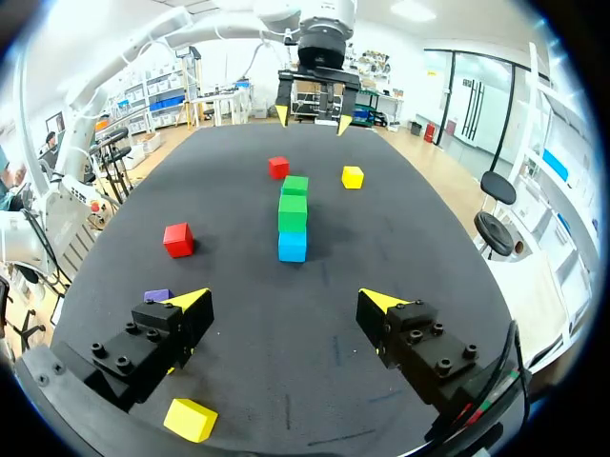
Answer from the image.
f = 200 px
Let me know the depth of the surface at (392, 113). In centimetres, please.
363
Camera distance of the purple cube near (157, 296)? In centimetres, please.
15
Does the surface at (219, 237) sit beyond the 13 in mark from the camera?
no
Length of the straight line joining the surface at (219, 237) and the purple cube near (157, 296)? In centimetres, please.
12
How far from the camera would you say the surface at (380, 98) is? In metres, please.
3.43
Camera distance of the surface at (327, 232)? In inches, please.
11
